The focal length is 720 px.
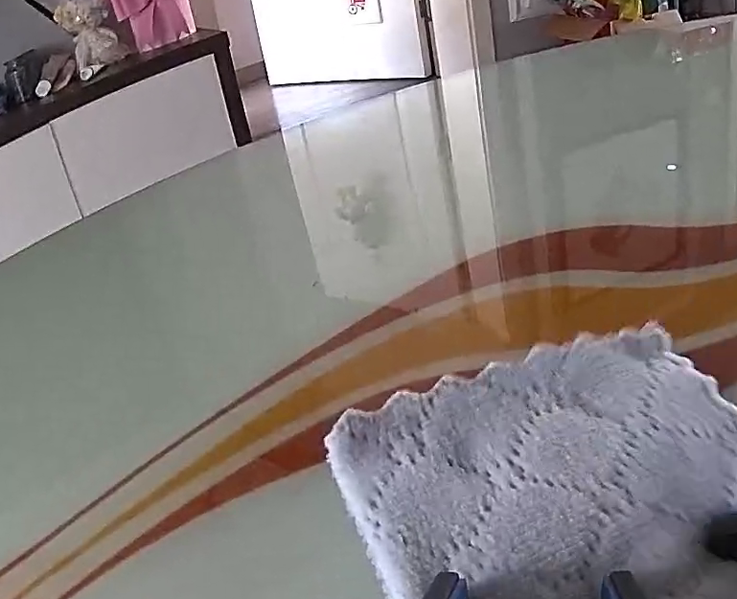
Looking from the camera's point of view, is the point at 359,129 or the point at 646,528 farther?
the point at 359,129

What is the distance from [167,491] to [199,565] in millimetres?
40

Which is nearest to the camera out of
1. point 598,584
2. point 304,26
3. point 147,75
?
point 598,584

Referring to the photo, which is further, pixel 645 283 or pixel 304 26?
pixel 304 26

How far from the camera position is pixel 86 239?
0.47 metres

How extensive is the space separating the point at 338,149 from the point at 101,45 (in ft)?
4.31

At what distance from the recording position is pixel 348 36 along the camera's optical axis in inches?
97.41

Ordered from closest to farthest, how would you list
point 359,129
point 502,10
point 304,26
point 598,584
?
point 598,584, point 359,129, point 502,10, point 304,26

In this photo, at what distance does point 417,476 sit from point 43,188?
1463 millimetres

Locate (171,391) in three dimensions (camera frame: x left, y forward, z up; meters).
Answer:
(0.083, 0.290, -0.035)

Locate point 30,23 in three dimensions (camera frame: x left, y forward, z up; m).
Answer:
(0.858, 1.537, 0.696)

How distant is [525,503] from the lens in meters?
0.17

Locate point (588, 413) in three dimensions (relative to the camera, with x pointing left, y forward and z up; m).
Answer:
(-0.059, 0.184, -0.030)

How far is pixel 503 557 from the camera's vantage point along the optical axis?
156mm

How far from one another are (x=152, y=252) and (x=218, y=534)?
24.0 cm

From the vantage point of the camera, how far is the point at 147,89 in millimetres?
1446

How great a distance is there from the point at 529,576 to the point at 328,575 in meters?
0.07

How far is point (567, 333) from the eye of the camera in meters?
0.26

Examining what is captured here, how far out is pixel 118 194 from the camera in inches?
59.03

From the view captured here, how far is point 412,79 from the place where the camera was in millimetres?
2420

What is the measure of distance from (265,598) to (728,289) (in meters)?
0.21

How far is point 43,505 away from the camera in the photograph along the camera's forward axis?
250mm

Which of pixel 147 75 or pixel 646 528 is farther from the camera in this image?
pixel 147 75
